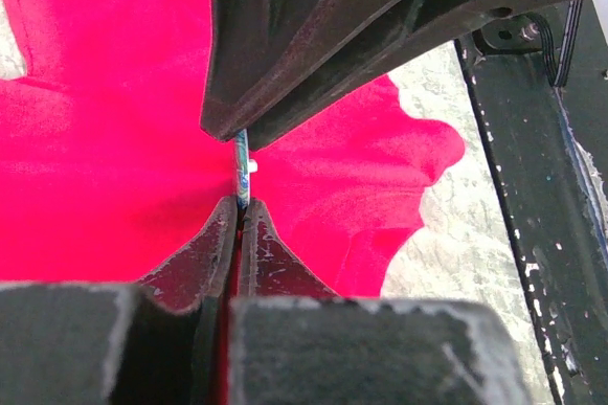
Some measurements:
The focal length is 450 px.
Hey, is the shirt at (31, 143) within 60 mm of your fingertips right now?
Nope.

